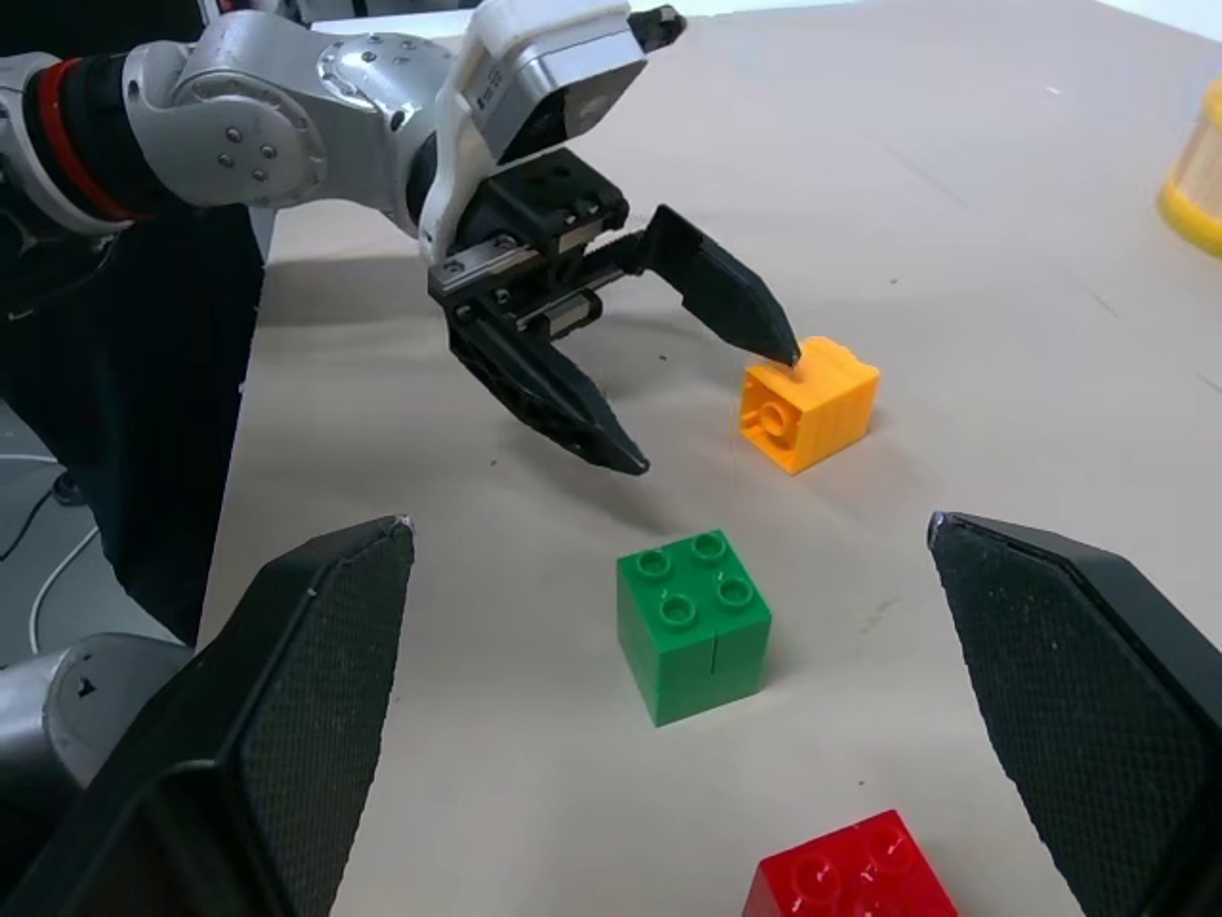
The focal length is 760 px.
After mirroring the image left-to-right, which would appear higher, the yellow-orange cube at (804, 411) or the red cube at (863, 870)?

the yellow-orange cube

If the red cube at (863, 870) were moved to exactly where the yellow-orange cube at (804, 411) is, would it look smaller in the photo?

yes

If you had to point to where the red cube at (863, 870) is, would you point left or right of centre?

right

